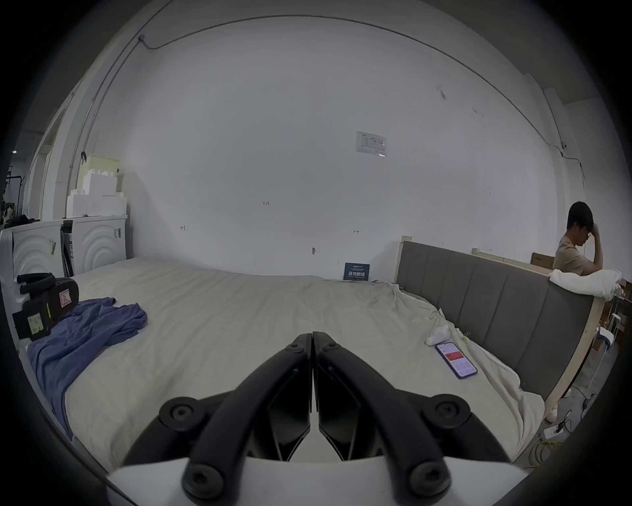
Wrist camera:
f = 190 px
the depth at point (267, 261)? No need to be exact.
Answer: roughly 48 inches
Length of the straight line joining point (267, 261) and point (254, 108)? No need to be exact.
Answer: roughly 44 inches
how far apart point (361, 205) and point (247, 349)
No need to be exact.
Answer: roughly 42 inches
Point (247, 349) and point (293, 181): which is further from the camera?
Answer: point (293, 181)
How far does the camera sit from point (254, 108)? No need to be exact.
Answer: roughly 41 inches
